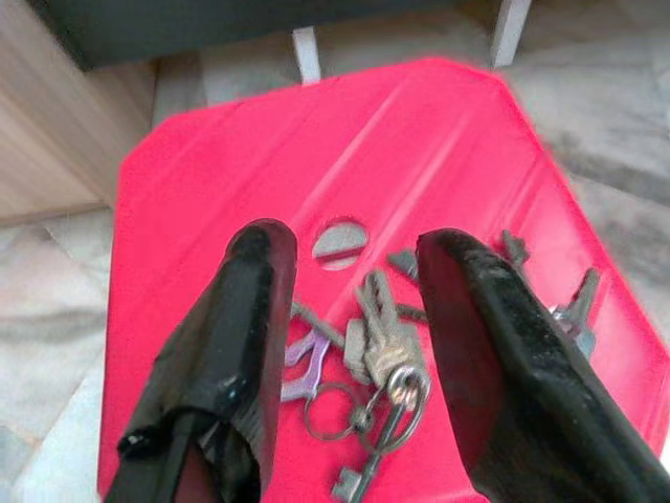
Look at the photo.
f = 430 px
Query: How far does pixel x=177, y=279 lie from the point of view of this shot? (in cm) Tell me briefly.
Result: Roughly 22.3 cm.
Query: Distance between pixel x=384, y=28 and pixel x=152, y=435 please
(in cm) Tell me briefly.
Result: The distance is about 107.1 cm.
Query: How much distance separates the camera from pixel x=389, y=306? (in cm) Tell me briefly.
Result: 19.1 cm from the camera.
